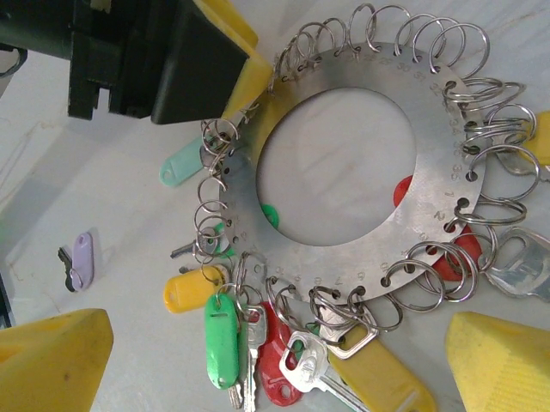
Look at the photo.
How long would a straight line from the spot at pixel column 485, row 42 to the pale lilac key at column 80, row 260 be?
30.3 centimetres

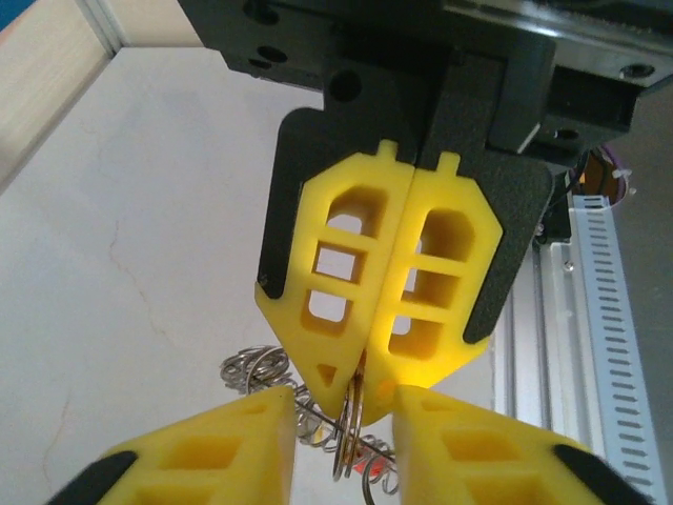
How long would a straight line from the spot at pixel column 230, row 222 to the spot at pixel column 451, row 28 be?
48.5 centimetres

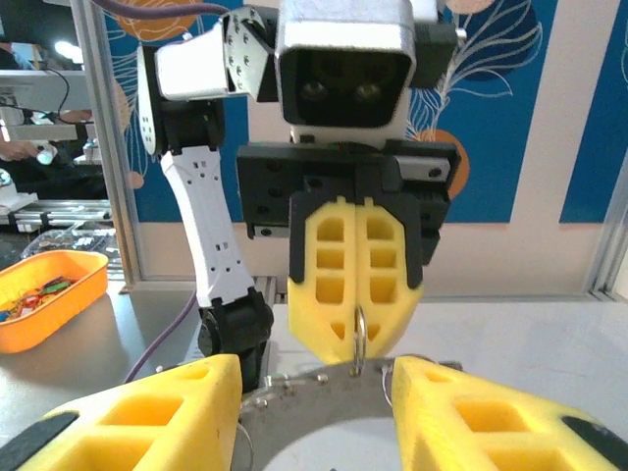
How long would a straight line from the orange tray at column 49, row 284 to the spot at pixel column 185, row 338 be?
33.6 centimetres

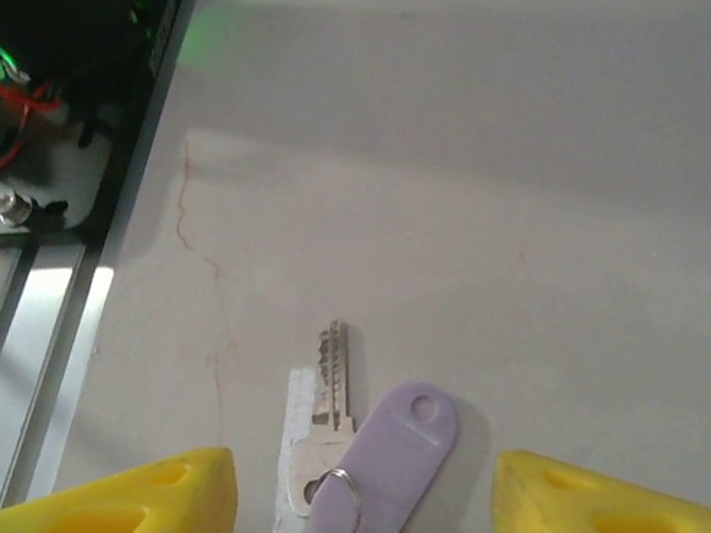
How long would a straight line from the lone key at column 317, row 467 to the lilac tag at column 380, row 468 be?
1.8 centimetres

